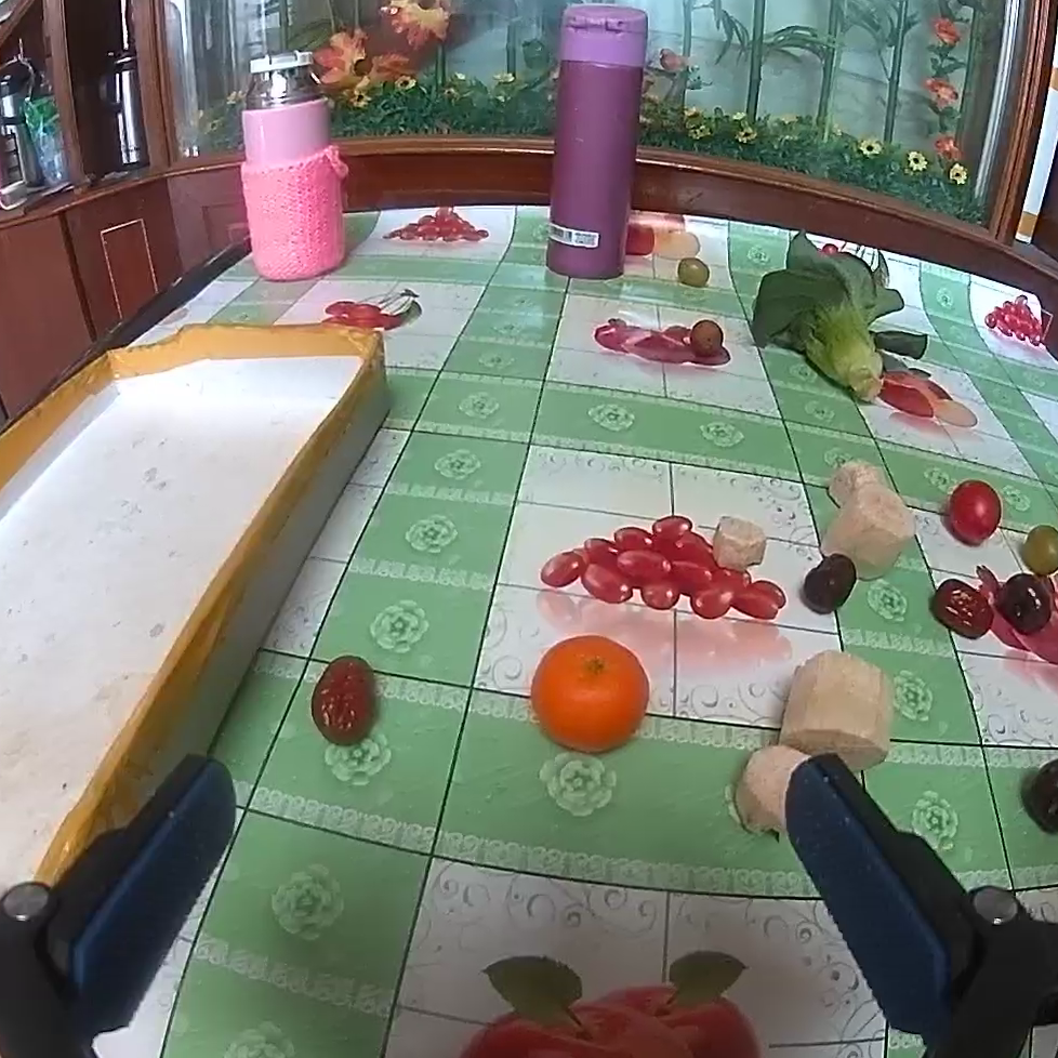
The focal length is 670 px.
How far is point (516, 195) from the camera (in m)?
1.119
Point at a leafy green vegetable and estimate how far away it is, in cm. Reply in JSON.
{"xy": [833, 327], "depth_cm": 36.4}
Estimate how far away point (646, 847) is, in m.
0.177
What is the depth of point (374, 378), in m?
0.294
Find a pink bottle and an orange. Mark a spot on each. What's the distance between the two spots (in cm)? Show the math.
Pink bottle: pixel (294, 186), depth ~ 41.7 cm
Orange: pixel (590, 695), depth ~ 18.6 cm
Difference across the image ~ 36.7 cm
Depth difference = 41.7 - 18.6 = 23.1 cm
Total distance = sqrt(difference across the image**2 + depth difference**2) = sqrt(36.7**2 + 23.1**2) = 43.4 cm
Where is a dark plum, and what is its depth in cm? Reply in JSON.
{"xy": [1057, 794], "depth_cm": 16.3}
